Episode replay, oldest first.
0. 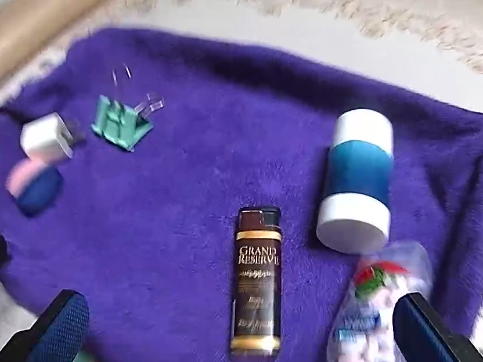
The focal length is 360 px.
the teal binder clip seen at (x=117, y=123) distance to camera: 23.8 cm
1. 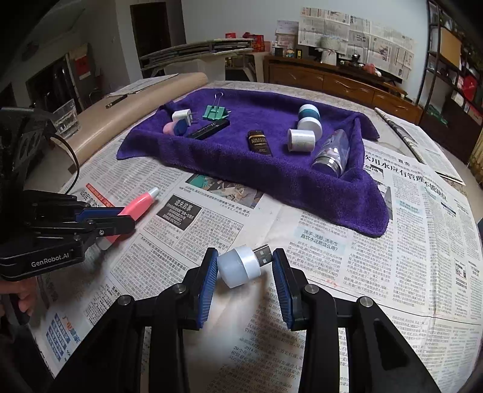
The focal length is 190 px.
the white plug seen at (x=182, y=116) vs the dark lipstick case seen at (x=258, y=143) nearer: The dark lipstick case
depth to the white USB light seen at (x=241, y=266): 11.2 cm
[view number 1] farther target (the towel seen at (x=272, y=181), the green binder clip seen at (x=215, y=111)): The green binder clip
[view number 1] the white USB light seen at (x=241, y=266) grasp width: 2.4 cm
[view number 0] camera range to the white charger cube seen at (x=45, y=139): 22.1 cm
